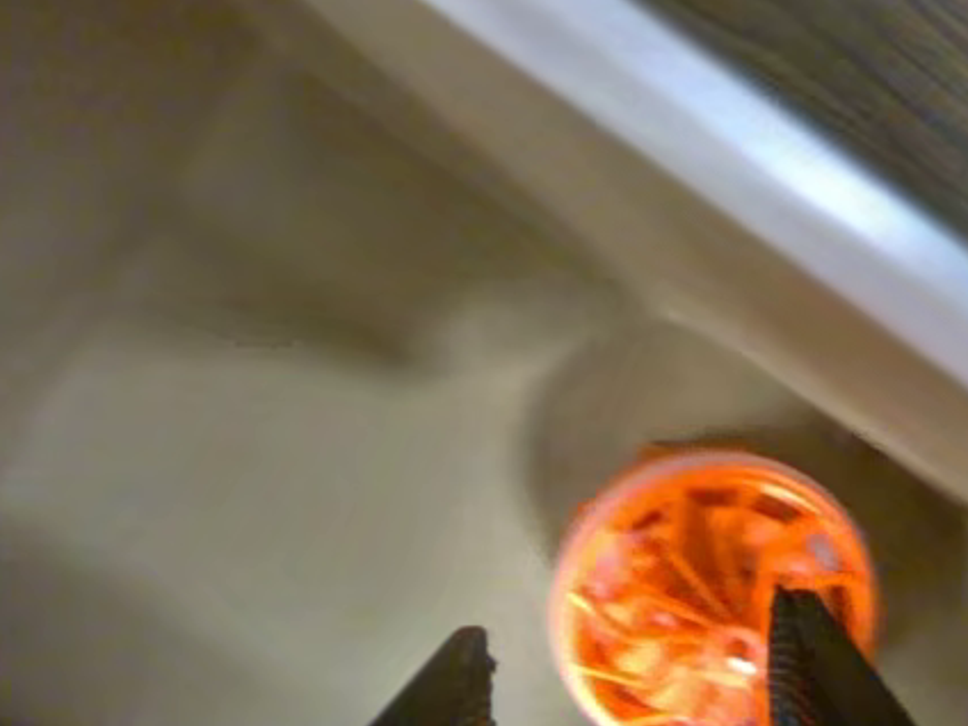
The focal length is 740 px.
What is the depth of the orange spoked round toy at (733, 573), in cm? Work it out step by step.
Actual size ≈ 5.3 cm
Edges: (588, 716), (820, 489)
Size in the image = √((820 − 588)² + (716 − 489)²) = 325 px
Distance = focal length × actual size / size in the image = 740 × 5.3 / 325 = 12.1 cm
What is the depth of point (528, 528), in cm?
14.0
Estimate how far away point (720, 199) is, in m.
0.134
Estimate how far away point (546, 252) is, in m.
0.134
